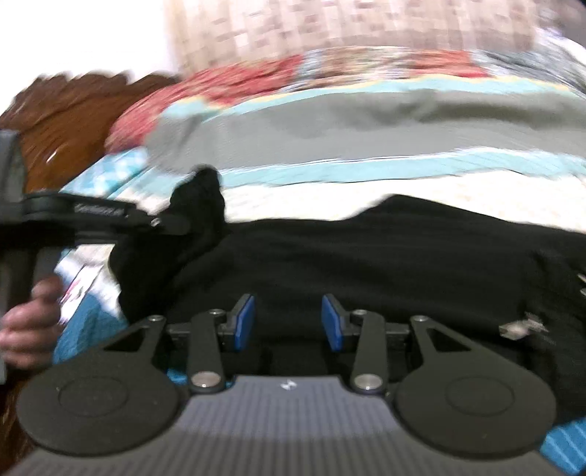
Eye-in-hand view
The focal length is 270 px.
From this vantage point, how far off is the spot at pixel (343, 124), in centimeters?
60.1 cm
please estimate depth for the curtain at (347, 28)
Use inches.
38.9 in
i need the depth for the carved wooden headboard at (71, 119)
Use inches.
29.7 in
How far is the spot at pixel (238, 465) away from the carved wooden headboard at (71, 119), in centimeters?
124.7 cm
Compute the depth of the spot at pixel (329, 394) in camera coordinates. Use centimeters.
5.2 cm
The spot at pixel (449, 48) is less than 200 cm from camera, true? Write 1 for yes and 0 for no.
1
